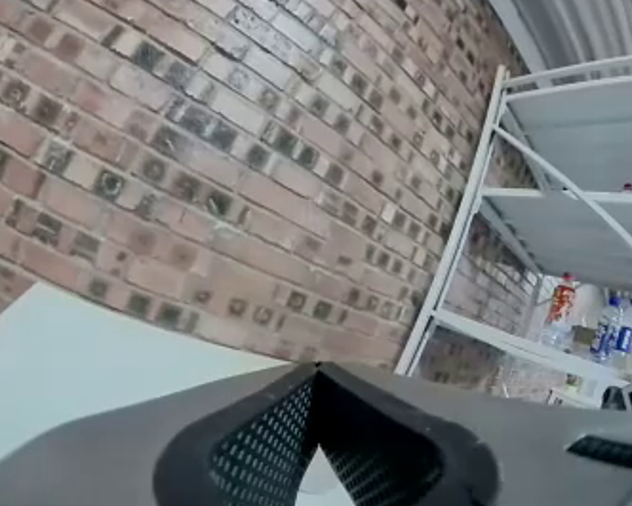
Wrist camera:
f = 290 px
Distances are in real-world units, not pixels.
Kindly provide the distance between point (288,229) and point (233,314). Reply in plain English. 8.5 in or so.
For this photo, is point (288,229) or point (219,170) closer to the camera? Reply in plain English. I'd say point (219,170).
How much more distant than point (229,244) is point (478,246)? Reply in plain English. My estimate is 22.0 in.
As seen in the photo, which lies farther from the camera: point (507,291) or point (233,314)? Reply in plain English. Looks like point (507,291).
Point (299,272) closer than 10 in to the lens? nope
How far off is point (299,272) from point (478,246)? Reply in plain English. Roughly 34.1 in in a straight line.
